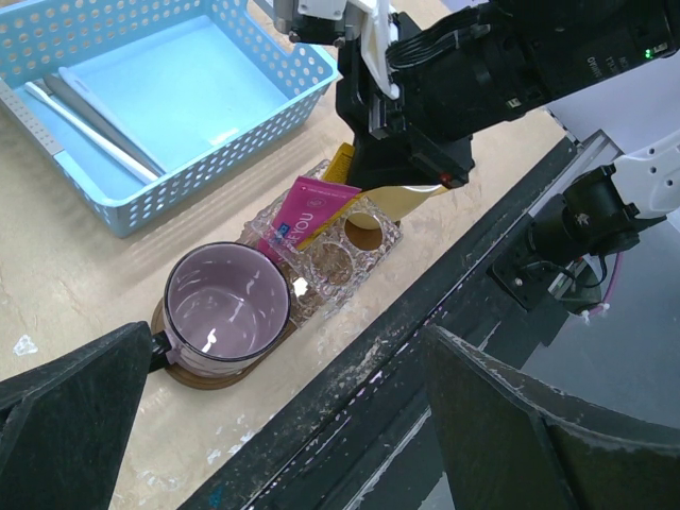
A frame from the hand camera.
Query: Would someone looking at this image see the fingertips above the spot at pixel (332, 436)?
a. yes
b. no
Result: a. yes
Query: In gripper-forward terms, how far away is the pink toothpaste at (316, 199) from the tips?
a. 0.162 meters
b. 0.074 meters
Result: a. 0.162 meters
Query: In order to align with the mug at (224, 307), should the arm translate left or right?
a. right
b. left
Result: b. left
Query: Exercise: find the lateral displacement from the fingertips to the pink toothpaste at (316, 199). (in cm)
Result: Right: 1.3 centimeters.
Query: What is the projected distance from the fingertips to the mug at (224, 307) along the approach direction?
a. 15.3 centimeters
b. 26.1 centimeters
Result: a. 15.3 centimeters
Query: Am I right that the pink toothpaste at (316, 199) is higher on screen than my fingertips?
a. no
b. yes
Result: b. yes
